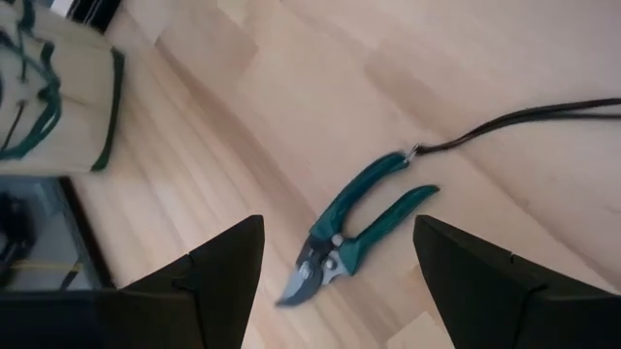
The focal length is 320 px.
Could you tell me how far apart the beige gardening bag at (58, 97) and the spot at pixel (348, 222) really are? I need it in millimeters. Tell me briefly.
Around 334 millimeters, point to point.
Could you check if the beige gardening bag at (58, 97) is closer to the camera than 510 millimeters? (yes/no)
yes
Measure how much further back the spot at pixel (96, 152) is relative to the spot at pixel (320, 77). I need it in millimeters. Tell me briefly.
129 millimeters.
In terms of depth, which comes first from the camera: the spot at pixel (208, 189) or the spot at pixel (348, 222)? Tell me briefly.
Looks like the spot at pixel (348, 222).
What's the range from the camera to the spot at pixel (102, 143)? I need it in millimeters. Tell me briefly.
Its depth is about 407 millimeters.
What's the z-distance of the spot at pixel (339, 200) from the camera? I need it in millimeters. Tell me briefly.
244 millimeters or so.
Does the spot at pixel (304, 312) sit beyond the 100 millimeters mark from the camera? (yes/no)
yes
